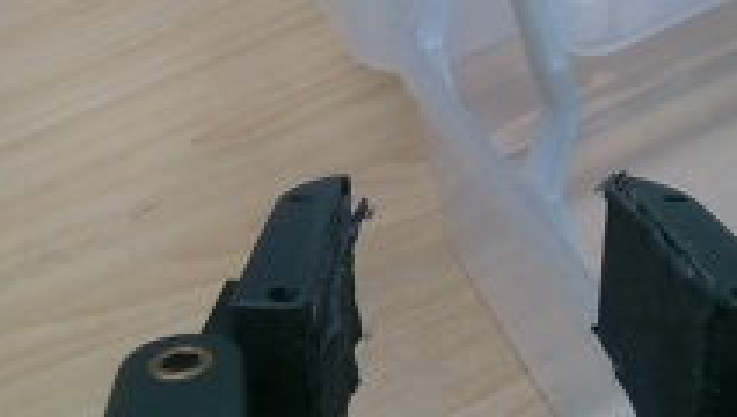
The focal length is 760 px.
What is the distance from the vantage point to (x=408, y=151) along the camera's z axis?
1.009 ft

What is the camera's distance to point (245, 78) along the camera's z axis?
13.68 inches

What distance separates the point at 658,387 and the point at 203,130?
276mm

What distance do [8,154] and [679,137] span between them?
28.8 cm

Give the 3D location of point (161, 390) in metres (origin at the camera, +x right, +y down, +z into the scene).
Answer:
(-0.018, 0.016, 0.067)

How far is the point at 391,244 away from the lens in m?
0.283

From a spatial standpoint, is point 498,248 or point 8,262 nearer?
point 498,248

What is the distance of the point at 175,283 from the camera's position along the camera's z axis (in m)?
0.290

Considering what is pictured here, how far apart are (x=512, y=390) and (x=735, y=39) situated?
184 millimetres

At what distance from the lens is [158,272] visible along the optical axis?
0.965ft

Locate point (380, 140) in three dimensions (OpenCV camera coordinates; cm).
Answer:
(0.5, -2.8, 31.3)

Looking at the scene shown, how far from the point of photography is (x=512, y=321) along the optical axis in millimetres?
256

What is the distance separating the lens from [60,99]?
36.1 centimetres

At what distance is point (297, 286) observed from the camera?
0.078m

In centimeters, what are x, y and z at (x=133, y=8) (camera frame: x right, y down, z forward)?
(-12.0, -10.3, 39.2)

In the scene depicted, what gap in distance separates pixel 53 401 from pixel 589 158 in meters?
0.215

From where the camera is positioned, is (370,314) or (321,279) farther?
(370,314)

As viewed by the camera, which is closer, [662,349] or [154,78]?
[662,349]

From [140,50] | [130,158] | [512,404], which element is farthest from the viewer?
[140,50]

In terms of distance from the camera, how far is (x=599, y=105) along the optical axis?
305 millimetres

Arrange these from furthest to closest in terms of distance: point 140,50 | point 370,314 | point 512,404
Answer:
point 140,50 → point 370,314 → point 512,404

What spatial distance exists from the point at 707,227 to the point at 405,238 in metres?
0.199

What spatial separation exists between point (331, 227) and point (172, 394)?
1.22 inches
